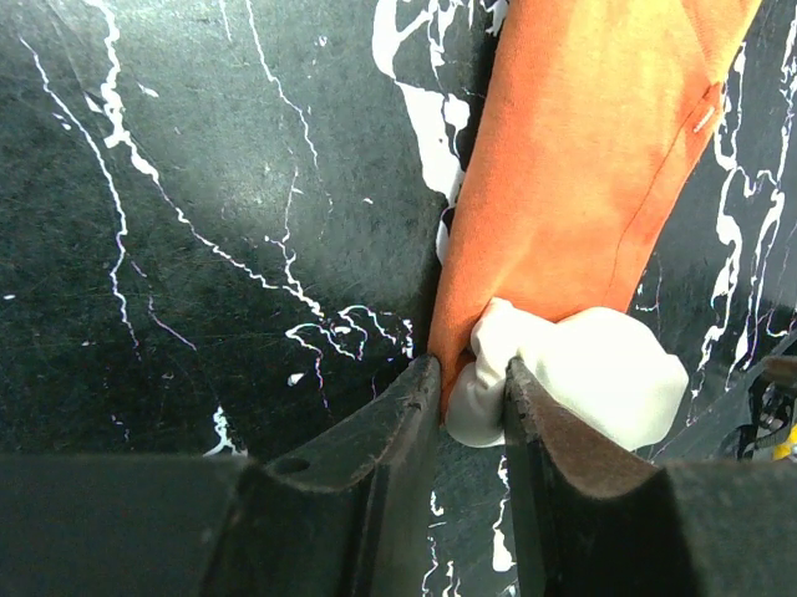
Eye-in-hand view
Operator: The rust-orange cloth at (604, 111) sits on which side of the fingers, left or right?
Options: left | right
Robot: right
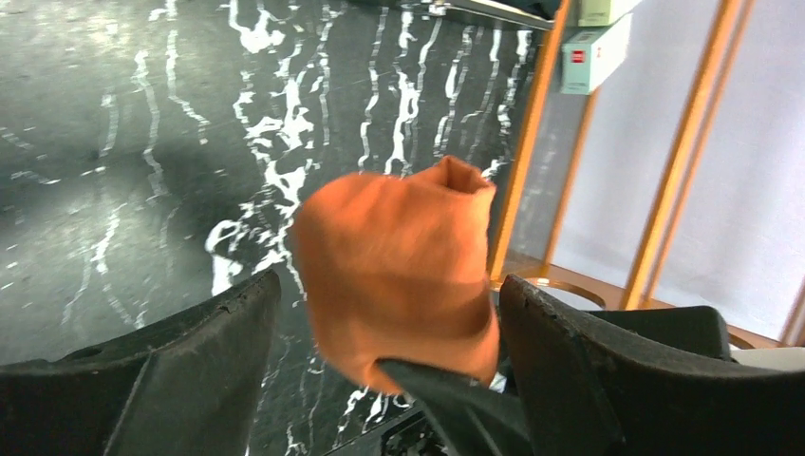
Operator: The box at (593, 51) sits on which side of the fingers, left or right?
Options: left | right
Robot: right
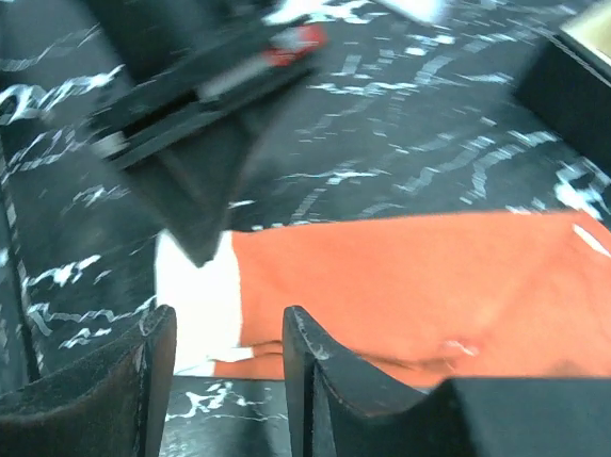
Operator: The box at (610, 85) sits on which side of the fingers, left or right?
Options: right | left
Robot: right
